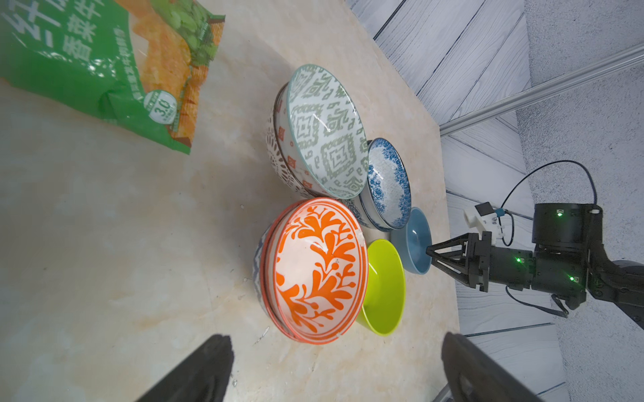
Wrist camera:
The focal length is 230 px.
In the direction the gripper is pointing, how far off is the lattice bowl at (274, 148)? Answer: Estimated 13.2 centimeters.
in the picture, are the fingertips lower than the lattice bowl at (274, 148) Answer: Yes.
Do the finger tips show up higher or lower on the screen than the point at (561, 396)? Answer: The finger tips are higher in the shot.
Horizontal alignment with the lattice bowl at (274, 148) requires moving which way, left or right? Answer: Left, that's it.
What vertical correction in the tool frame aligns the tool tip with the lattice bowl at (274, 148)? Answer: Go 4.6 centimeters up.
